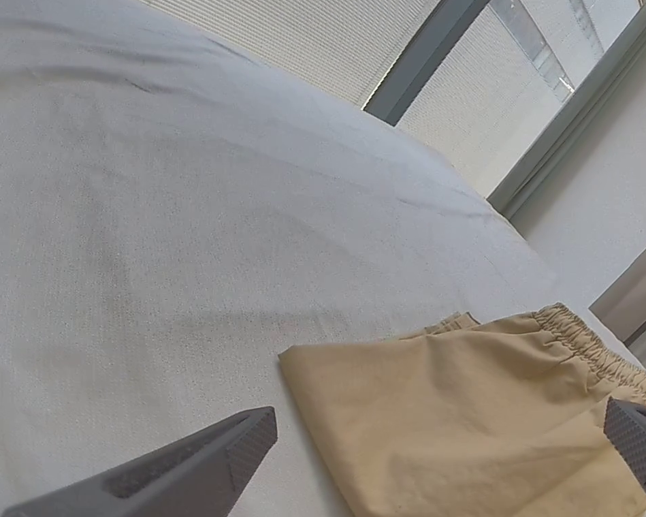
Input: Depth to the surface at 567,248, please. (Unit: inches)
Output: About 65.2 in
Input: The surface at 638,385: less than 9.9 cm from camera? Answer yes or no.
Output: No
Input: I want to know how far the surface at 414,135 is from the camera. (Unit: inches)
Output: About 60.4 in
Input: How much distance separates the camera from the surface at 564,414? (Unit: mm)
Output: About 200 mm
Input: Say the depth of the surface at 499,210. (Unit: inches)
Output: About 73.5 in
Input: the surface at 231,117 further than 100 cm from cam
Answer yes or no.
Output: No
